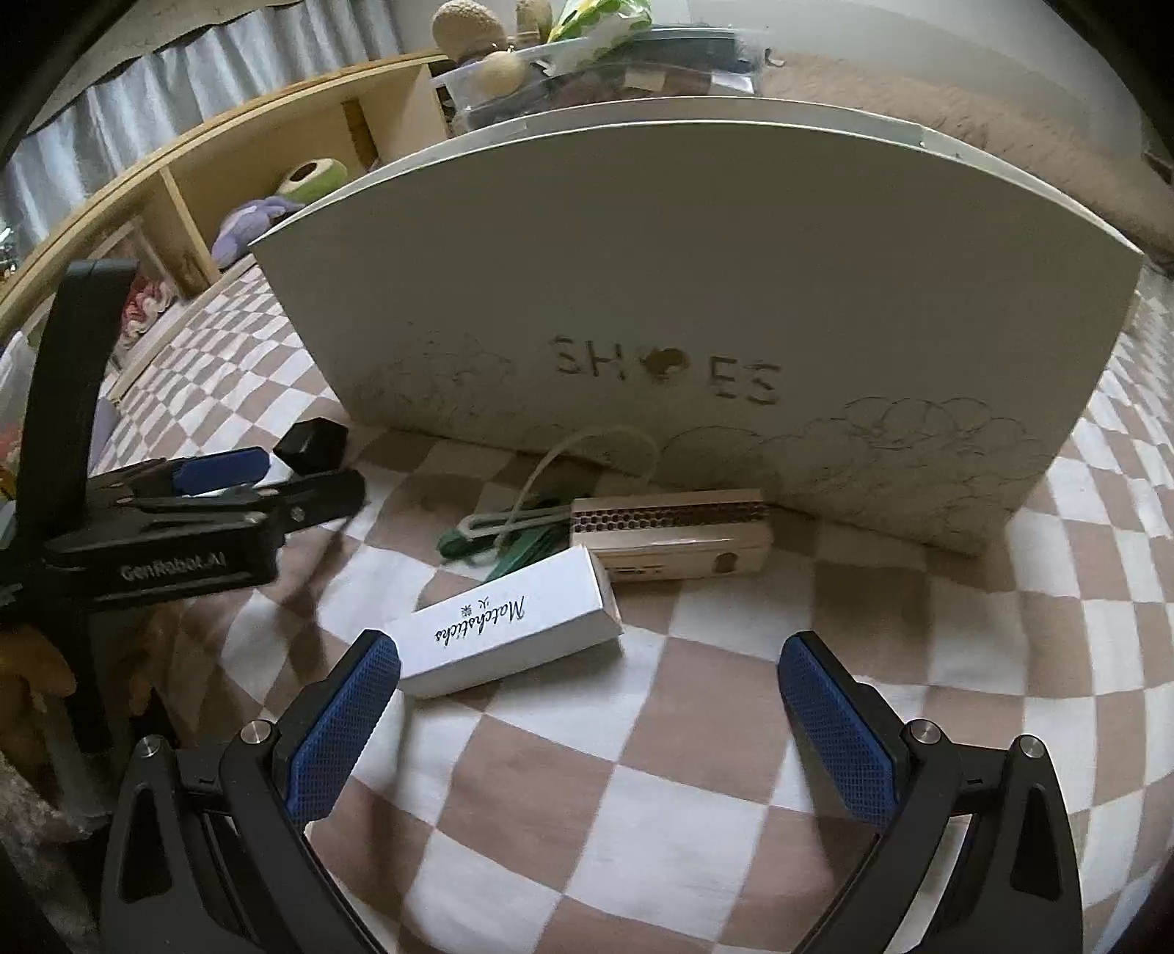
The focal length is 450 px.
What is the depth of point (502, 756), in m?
0.10
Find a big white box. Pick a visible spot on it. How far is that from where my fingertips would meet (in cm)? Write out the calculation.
Where the fingertips would meet: at (594, 629), depth: about 12.9 cm
Big white box: at (552, 607), depth: about 10.6 cm
Forward = object depth - fingertip depth = 10.6 - 12.9 = -2.3 cm
Right of the fingertips: about -1.0 cm
Down from the fingertips: about -1.2 cm
Total distance = sqrt(forward^2 + right^2 + down^2) = sqrt((-2.3)^2 + (-1.0)^2 + (-1.2)^2) = 2.8 cm
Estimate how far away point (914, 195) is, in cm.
5.3
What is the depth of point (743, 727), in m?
0.10
